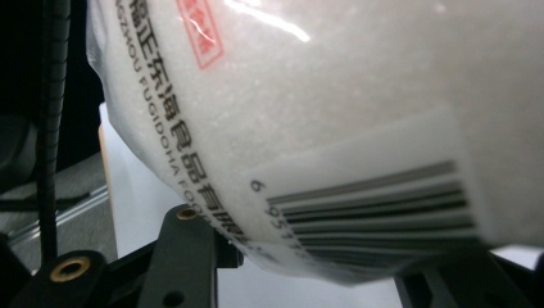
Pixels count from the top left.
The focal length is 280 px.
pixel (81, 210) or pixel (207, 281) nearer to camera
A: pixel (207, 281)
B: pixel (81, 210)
A
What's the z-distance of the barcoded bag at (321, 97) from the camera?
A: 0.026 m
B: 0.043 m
B
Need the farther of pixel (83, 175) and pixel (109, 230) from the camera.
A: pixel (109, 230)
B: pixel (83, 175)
B
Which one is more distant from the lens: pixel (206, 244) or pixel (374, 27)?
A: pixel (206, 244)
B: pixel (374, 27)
A
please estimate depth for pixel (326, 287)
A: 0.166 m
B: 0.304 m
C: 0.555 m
A
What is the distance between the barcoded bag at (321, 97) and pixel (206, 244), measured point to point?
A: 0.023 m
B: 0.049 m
B
